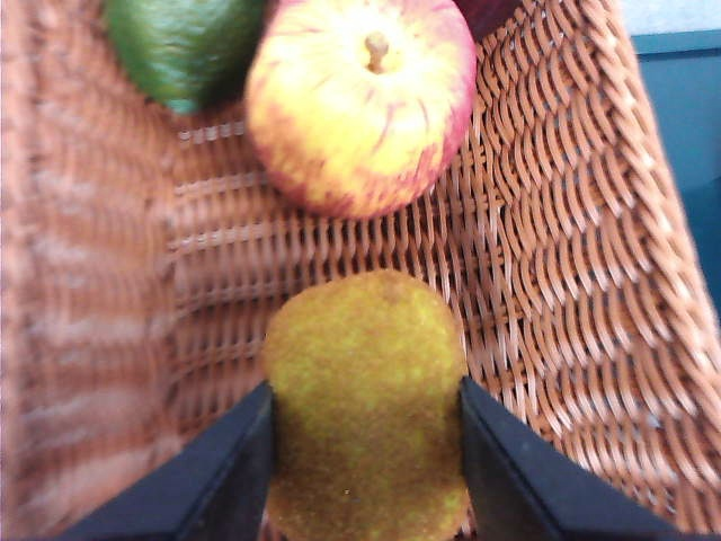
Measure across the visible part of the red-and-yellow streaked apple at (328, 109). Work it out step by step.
Real size ≈ 6.7 cm
Opposite edges: (246, 109), (472, 109)
Size in the image = 472 - 246 = 226 px
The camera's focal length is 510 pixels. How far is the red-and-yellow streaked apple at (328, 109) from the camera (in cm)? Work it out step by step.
Distance from the camera = focal length * real size / size in the image = 510 * 6.7 / 226 = 15.1 cm
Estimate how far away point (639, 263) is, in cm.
15.6
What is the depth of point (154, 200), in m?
0.188
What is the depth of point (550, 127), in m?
0.186
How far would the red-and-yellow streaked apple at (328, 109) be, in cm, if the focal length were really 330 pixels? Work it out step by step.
Distance from the camera = focal length * real size / size in the image = 330 * 6.7 / 226 = 9.8 cm
